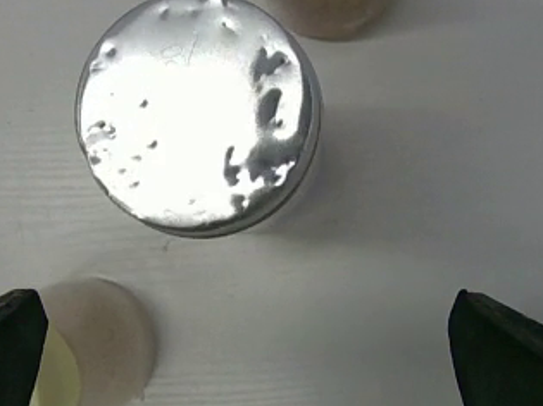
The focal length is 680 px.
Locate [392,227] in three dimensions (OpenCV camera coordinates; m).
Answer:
(0.052, 0.011, 0.297)

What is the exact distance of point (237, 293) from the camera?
0.302 m

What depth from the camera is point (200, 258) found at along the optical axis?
0.995 ft

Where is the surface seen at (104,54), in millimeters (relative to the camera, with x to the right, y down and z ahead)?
(-39, -35, 158)

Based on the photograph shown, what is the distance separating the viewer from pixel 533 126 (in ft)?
0.963

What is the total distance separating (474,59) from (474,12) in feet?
0.067

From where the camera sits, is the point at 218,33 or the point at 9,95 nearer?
the point at 218,33

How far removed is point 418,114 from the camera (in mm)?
298

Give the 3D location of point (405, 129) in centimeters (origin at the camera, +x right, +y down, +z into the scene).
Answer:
(5.8, -3.2, 29.8)

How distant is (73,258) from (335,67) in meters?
0.147

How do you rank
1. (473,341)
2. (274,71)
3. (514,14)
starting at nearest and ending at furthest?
(473,341) → (274,71) → (514,14)

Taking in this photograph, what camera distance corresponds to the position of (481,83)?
0.971 ft

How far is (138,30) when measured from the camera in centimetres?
15.7

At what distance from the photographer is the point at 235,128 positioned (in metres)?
0.156

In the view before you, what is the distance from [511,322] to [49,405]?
0.146 meters

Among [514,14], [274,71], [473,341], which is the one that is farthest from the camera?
[514,14]

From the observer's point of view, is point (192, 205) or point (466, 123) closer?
point (192, 205)

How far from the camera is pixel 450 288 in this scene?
29.4cm

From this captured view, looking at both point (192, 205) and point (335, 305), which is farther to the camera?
point (335, 305)

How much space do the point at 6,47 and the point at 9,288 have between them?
113mm

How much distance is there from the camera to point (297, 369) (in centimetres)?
29.8

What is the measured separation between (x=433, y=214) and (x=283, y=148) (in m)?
0.156

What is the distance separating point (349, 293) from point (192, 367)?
0.077m
